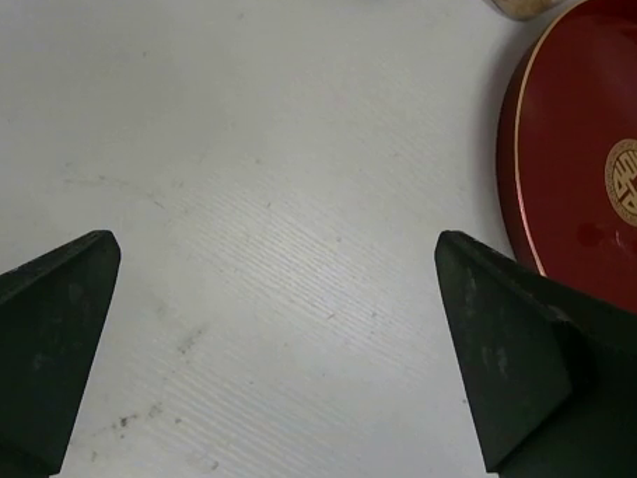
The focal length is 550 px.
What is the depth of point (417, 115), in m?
0.36
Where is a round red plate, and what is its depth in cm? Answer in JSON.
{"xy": [625, 129], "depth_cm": 43.7}
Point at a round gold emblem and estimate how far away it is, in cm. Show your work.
Location: (633, 175)
Endpoints: (634, 140), (634, 226)
Size in pixels = 226 − 140 = 86 px
Physical size ≈ 7.0 cm
Depth = focal length × physical size / size in pixels = 550 × 7.0 / 86 = 44.8 cm
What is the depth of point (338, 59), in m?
0.34
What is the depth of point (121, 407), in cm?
26.8
